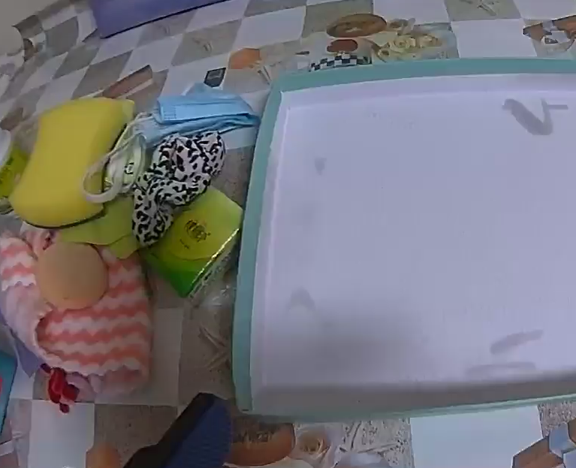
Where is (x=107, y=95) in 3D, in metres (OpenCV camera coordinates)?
(-0.194, -0.140, 0.438)

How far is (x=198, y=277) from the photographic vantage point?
0.26 m

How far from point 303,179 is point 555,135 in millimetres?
173

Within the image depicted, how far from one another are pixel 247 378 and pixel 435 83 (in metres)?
0.23

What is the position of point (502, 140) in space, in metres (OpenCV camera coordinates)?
(0.139, -0.065, 0.276)

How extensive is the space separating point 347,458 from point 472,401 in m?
0.07

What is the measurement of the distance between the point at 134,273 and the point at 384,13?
303 mm

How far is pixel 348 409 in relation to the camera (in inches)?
8.62

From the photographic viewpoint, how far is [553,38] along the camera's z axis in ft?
1.05

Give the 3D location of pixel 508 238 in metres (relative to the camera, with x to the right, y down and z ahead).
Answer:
(0.124, 0.002, 0.240)

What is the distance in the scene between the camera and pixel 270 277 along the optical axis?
0.888ft

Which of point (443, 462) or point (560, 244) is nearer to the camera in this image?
point (443, 462)

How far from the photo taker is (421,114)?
30.4 cm

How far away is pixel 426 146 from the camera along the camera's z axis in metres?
0.29

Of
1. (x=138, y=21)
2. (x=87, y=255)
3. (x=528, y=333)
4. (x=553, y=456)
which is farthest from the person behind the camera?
(x=138, y=21)

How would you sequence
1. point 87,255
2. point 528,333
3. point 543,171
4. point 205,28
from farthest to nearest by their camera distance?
point 205,28 > point 87,255 > point 543,171 > point 528,333

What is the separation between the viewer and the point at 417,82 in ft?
1.01

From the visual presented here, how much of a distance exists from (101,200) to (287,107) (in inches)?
5.85

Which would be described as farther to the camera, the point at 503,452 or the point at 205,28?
the point at 205,28

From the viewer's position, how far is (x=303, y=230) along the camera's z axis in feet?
0.92

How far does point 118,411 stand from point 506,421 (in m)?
0.23

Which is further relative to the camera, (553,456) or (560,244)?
(560,244)

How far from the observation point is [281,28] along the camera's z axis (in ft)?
1.34
